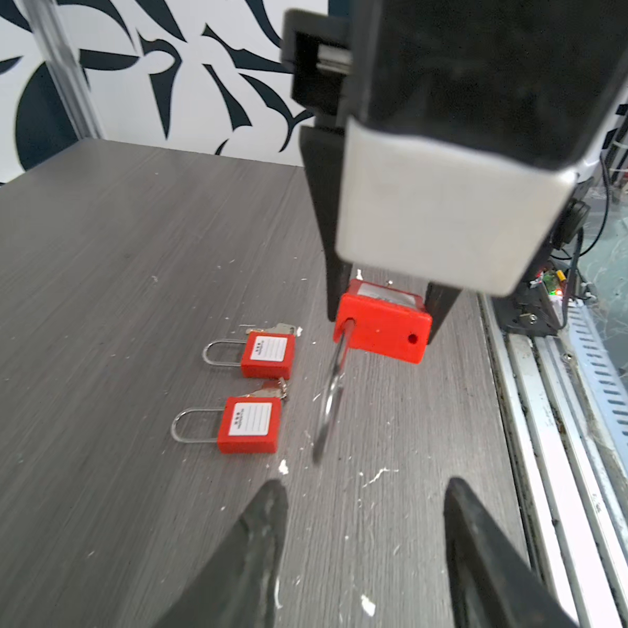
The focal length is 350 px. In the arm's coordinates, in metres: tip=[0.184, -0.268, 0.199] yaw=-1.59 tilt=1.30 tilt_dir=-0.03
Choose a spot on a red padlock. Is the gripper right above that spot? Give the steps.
Red padlock: pixel (388, 312)
Spot straight below the gripper: (344, 625)
Error right in the image ≈ 0.012 m
Error up in the image ≈ 0.065 m
Image right, in the arm's axes = (cos(yaw), sin(yaw)) = (cos(-1.59), sin(-1.59)) = (-0.019, -1.000)
Image up, in the arm's axes = (-sin(yaw), cos(yaw)) = (1.000, -0.019)
Move = error right · image right + error up · image up = 0.012 · (-0.019, -1.000) + 0.065 · (1.000, -0.019) = (0.065, -0.013) m
Target = tip + move = (0.184, -0.268) + (0.065, -0.013) = (0.249, -0.281) m
Length of the move = √(0.065² + (-0.013)²) = 0.066 m
Lined up (within 0.02 m)? 0.066 ≥ 0.02, so no
